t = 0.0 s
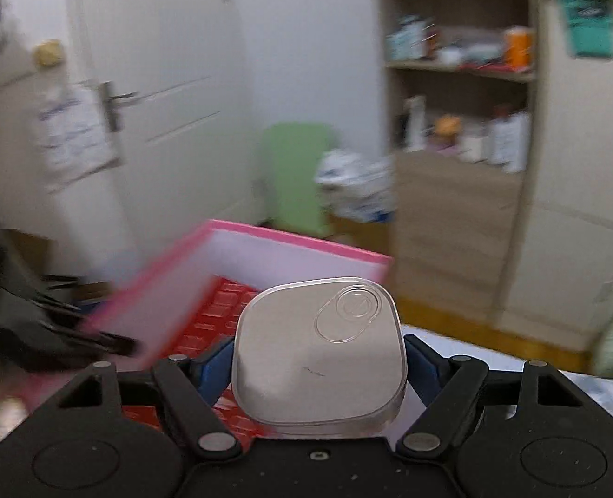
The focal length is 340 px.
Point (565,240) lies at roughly 32.6 inches from the camera.
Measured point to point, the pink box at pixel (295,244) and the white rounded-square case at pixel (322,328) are 8.0 inches apart.
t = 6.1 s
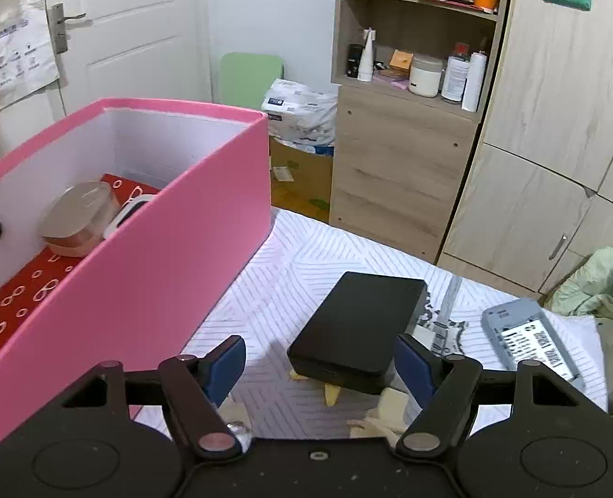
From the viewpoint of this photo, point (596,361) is 8.1 inches away.
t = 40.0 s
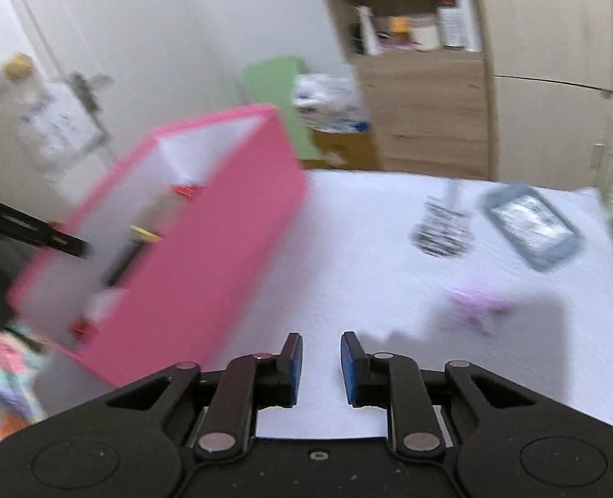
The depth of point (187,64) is 59.7 inches.
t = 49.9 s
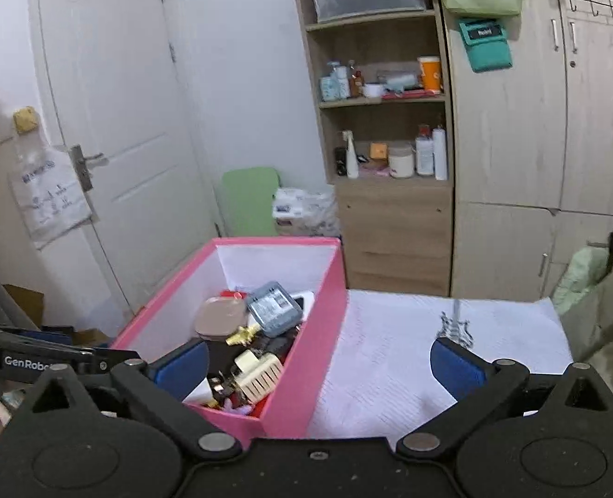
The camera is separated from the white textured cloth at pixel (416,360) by 15.6 inches.
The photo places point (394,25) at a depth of 43.9 inches.
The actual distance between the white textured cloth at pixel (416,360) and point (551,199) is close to 38.2 inches.
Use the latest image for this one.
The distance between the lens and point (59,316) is 44.9 inches.
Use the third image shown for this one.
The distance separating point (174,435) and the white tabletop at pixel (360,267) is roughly 9.7 inches.
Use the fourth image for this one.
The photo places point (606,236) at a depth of 36.2 inches.
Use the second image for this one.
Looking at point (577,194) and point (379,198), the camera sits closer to point (577,194).
